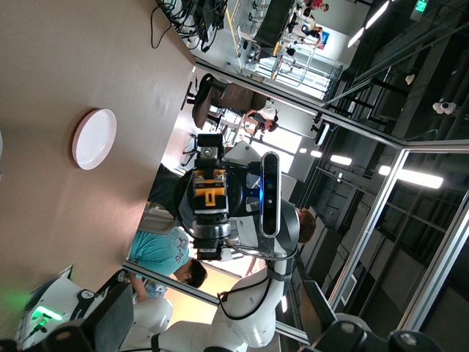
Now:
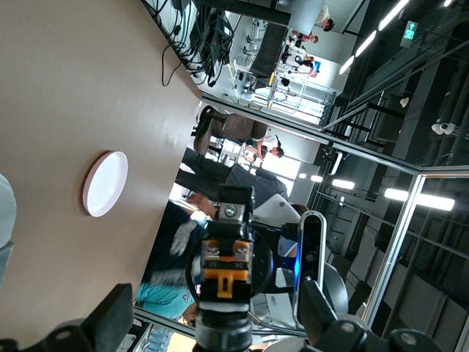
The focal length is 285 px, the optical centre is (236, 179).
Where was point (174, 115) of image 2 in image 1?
[165, 78]
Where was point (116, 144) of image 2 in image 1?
[105, 102]
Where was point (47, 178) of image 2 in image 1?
[36, 128]
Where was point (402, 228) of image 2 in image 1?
[382, 199]
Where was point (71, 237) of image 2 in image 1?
[62, 186]
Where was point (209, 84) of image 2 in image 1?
[203, 50]
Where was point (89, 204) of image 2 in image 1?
[78, 157]
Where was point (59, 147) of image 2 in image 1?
[47, 100]
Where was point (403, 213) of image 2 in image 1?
[384, 185]
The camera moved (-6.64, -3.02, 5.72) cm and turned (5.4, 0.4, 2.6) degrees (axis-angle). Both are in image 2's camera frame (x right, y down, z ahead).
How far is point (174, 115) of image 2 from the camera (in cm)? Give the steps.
In image 1: (165, 78)
Lens distortion: small
Without the rotation = (165, 78) rotated by (-5.4, -0.4, -2.6) degrees = (161, 110)
Disparity in x = 161 - 174 = -13 px
Pixels from centre = 161 - 236 = -75 px
Depth = (focal length × move right - pixels from centre × move ahead) / disparity = (285 × (-6.64) - (-75) × 5.72) / (-13) = (-1892.4 - (-429)) / (-13) = -1463.4 / (-13) = 112.6 cm
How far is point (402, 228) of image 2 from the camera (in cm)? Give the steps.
In image 1: (382, 199)
Lens distortion: small
Without the rotation = (382, 199) rotated by (-5.4, -0.4, -2.6) degrees = (382, 219)
Disparity in x = 382 - 402 = -20 px
Pixels from centre = 382 - 236 = 146 px
Depth = (focal length × move right - pixels from centre × move ahead) / disparity = (285 × (-6.64) - 146 × 5.72) / (-20) = (-1892.4 - 835.12) / (-20) = -2727.52 / (-20) = 136.4 cm
